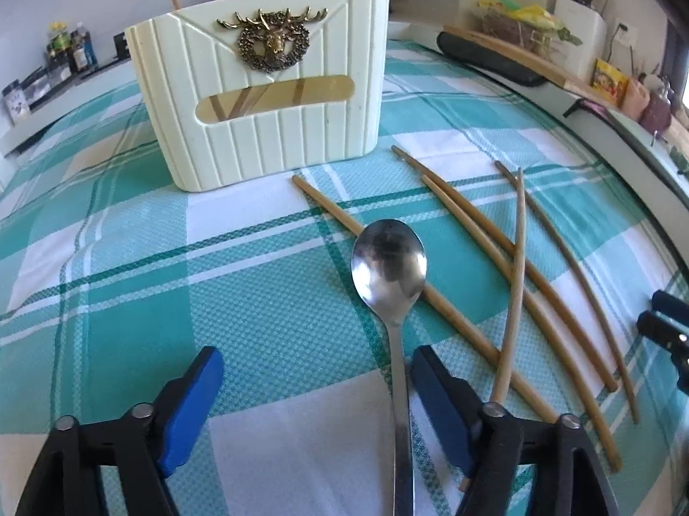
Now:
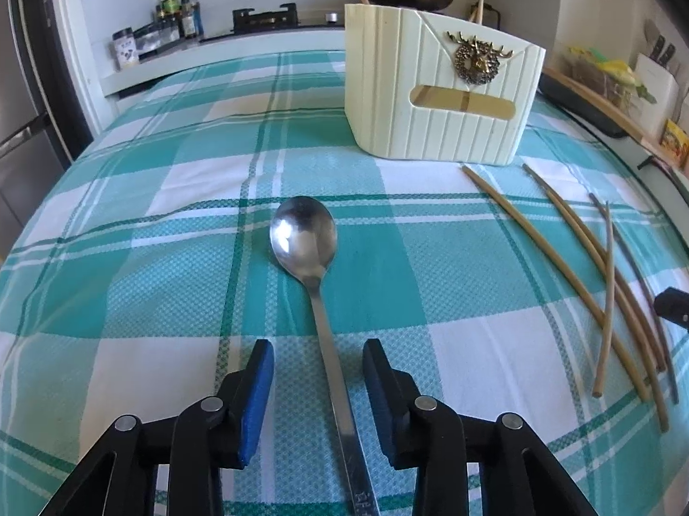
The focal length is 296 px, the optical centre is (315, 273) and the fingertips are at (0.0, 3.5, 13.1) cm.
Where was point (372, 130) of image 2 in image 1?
[174, 164]
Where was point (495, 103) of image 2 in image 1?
[319, 84]
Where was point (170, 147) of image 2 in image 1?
[29, 223]
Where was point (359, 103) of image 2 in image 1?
[161, 136]
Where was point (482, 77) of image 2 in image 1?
[284, 58]
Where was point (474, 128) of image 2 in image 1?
[299, 123]
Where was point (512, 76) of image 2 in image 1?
[335, 42]
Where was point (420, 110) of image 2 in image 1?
[215, 127]
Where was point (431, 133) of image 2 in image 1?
[241, 148]
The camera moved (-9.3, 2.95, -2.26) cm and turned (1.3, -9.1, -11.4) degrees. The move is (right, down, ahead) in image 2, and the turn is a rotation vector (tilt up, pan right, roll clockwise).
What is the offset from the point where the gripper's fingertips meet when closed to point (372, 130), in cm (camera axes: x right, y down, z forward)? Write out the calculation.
In image 1: (174, 164)
Lens distortion: too large to triangulate
Estimated depth ~ 20.7 cm
Right of the camera ~ 4.4 cm
Down from the camera ~ -11.1 cm
Offset = (right, down, depth) - fingertips = (4.4, -11.1, 20.7) - (0.0, 3.5, 13.1) = (4.4, -14.6, 7.6) cm
Between the fingers? no
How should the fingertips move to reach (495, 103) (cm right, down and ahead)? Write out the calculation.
In image 1: (319, 84)
Lens distortion: too large to triangulate
Estimated depth ~ 17.1 cm
Right of the camera ~ 14.1 cm
Down from the camera ~ -13.4 cm
Offset = (right, down, depth) - fingertips = (14.1, -13.4, 17.1) - (0.0, 3.5, 13.1) = (14.1, -16.9, 4.0) cm
Between the fingers? no
